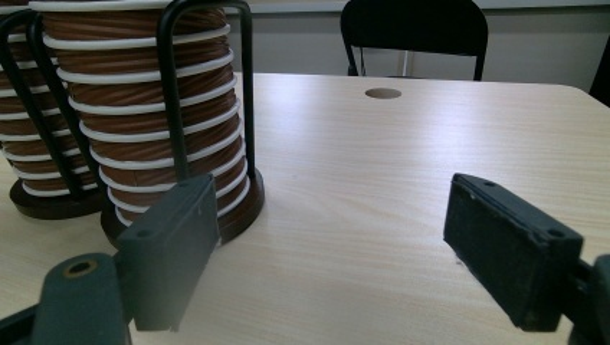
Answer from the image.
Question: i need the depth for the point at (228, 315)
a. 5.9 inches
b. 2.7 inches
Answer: a. 5.9 inches

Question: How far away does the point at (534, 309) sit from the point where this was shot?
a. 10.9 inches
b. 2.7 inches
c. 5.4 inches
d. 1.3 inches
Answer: b. 2.7 inches

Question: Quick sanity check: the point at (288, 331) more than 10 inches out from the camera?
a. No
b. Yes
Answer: a. No

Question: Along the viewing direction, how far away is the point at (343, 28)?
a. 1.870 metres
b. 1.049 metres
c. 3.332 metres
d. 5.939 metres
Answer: b. 1.049 metres

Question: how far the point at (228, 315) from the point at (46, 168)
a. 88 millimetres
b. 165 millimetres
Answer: b. 165 millimetres

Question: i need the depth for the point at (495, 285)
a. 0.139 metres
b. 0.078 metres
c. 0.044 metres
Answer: b. 0.078 metres

